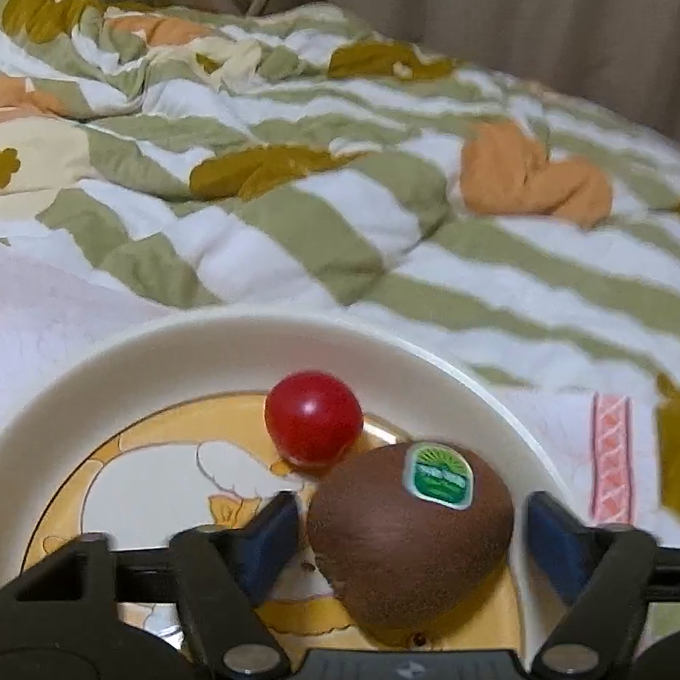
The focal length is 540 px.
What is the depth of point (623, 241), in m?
0.632
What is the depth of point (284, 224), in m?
0.485
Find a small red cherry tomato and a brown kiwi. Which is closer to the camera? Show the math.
Small red cherry tomato: at (314, 420), depth ≈ 16.9 cm
Brown kiwi: at (399, 557), depth ≈ 12.1 cm
Comparison: 12.1 < 16.9
Closer to the camera: brown kiwi
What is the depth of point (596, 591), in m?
0.073
